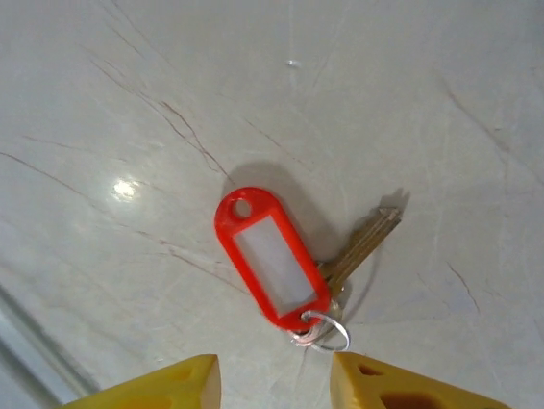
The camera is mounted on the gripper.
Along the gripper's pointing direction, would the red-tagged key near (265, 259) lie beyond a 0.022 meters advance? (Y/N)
Y

